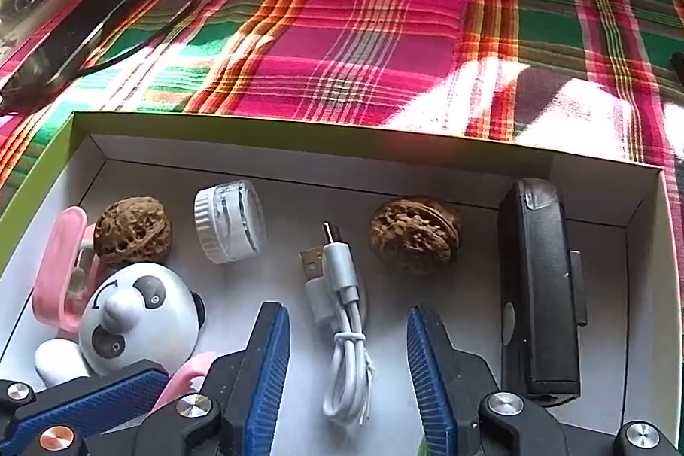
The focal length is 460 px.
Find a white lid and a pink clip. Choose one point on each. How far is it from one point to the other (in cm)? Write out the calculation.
White lid: pixel (227, 214), depth ≈ 15.2 cm
Pink clip: pixel (65, 281), depth ≈ 14.7 cm
Gap in the image plane ≈ 6.9 cm
Depth gap = 15.2 − 14.7 = 0.5 cm
Distance = √(gap in the image plane² + depth gap²) = √(6.9² + 0.5²) = 6.9 cm
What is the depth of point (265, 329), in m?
0.105
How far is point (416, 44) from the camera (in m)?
0.231
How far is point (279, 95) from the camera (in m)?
0.220
